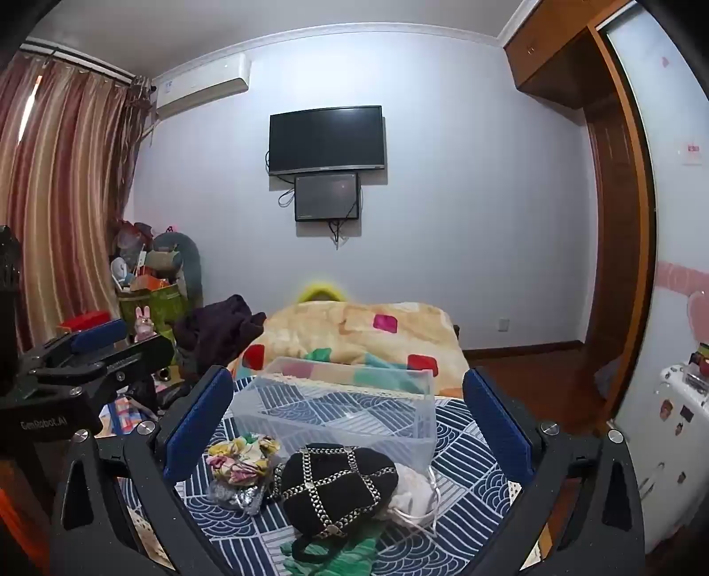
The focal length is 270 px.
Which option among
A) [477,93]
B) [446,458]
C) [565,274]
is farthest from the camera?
[565,274]

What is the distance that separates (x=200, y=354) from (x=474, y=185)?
1.762m

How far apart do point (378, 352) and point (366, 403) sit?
0.330m

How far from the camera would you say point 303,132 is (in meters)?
1.480

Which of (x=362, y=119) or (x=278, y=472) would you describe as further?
(x=362, y=119)

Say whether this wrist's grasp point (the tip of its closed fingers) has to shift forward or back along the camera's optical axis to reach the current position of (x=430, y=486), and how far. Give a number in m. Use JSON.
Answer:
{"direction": "forward", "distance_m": 0.074}

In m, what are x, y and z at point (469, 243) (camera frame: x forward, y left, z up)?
(1.624, -0.793, 0.327)

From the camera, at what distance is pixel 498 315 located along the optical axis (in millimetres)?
1716

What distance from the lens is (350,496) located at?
0.180 m

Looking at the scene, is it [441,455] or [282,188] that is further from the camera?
[282,188]

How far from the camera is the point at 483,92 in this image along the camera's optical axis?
1.356m

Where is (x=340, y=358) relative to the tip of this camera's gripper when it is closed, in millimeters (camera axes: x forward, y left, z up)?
(621, 19, -140)

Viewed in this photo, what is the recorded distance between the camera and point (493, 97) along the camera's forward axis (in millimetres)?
1356

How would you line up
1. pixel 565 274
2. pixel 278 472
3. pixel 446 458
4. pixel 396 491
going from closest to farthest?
pixel 396 491, pixel 278 472, pixel 446 458, pixel 565 274

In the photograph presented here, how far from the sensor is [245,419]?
298 millimetres

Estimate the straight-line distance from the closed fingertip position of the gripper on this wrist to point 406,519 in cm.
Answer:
16.5

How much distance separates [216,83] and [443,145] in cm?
165.3

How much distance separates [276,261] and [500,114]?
1.891 meters

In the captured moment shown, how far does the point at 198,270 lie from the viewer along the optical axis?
170.5cm

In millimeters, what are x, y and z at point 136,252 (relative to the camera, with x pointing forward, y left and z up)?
(1574, 1553, 313)

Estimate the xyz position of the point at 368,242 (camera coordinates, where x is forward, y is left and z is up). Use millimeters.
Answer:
(1676, -136, 325)

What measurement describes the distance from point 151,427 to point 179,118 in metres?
2.431

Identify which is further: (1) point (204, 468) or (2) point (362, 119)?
(2) point (362, 119)

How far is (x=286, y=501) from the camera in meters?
0.183

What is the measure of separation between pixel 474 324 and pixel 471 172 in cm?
103.2

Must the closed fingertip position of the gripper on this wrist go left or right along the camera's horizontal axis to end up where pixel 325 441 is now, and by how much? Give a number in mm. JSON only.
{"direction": "left", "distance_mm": 24}

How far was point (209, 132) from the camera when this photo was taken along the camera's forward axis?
1565 millimetres
